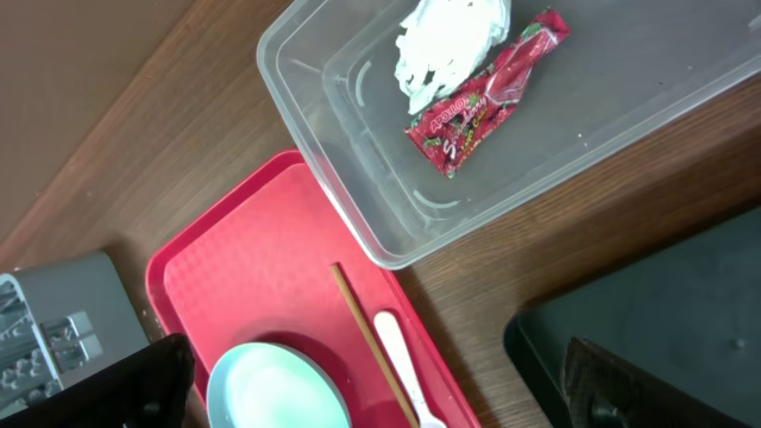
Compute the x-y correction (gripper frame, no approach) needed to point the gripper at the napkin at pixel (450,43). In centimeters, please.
right by 5.2 centimeters, then up by 6.7 centimeters
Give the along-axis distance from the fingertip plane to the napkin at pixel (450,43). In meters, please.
0.238 meters
